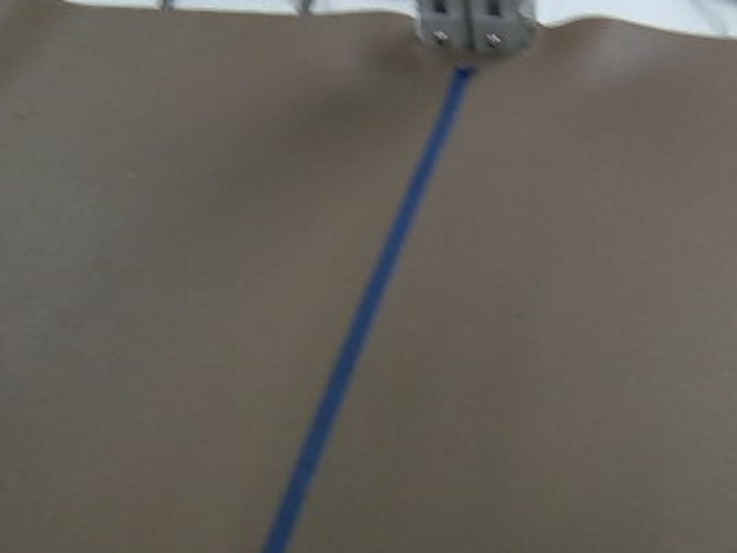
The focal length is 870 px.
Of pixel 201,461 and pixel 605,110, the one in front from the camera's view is pixel 201,461.
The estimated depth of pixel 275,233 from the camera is 47.2 centimetres.
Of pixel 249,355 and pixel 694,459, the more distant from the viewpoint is pixel 249,355.
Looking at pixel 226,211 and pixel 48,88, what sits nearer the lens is pixel 226,211.
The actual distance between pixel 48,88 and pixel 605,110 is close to 35.9 centimetres.
